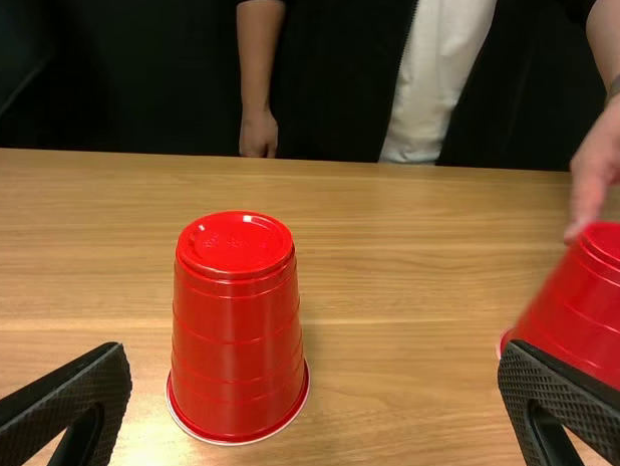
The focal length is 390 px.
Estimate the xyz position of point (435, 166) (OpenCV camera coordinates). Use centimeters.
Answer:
(20.9, -11.1, 65.1)

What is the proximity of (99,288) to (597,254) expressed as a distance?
365 millimetres

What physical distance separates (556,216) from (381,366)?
0.389 metres

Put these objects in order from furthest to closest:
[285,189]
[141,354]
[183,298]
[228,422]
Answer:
[285,189] > [141,354] > [228,422] > [183,298]

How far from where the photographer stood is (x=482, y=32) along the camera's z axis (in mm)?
578

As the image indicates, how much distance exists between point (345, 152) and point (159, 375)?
1.620 feet

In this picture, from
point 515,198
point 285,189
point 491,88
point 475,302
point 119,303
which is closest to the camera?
point 119,303

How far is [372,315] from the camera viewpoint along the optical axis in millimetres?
333

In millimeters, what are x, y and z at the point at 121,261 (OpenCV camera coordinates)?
(-177, 27, 367)

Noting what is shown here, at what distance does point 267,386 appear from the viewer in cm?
22.4

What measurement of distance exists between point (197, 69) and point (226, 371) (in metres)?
0.549

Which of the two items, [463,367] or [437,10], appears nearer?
[463,367]

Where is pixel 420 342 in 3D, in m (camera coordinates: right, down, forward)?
(0.088, 0.087, 0.312)

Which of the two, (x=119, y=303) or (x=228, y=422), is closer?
(x=228, y=422)

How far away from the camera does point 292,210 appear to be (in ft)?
1.570

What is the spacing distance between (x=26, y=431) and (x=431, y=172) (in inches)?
24.78

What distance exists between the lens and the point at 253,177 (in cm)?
55.3

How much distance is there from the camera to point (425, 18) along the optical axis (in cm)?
55.7

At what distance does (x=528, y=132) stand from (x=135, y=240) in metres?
0.663

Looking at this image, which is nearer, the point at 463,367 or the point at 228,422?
the point at 228,422

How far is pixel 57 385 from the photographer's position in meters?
0.066

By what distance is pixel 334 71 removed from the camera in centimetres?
60.8

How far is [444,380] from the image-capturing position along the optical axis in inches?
11.13
